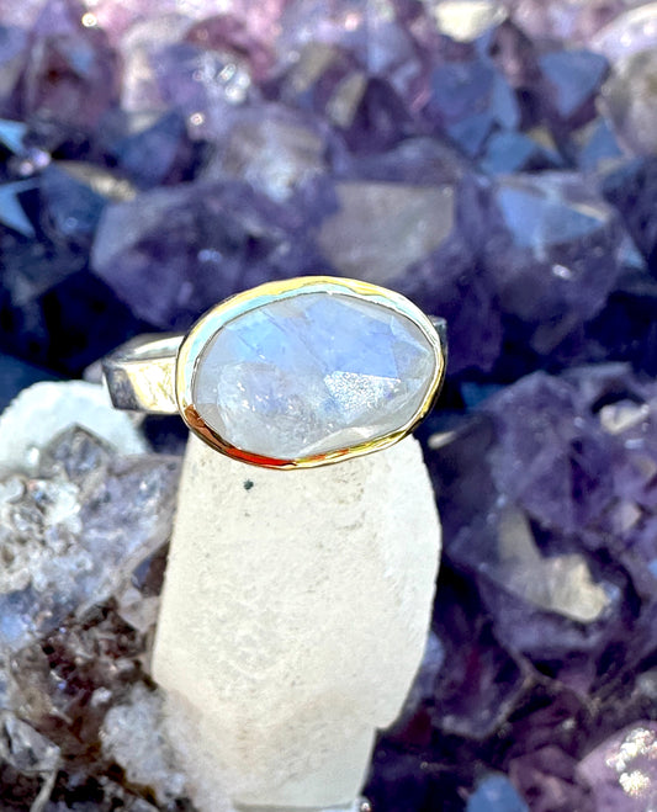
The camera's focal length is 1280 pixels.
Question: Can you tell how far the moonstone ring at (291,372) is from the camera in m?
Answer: 0.071 m

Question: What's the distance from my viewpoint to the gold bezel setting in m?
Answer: 0.072 m

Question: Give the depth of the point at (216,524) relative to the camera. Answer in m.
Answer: 0.083 m

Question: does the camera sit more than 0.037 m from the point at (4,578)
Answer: yes

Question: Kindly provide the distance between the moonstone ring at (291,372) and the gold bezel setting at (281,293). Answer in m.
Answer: 0.005 m

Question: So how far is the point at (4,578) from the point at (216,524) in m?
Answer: 0.016 m

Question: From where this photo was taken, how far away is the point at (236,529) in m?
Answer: 0.082 m

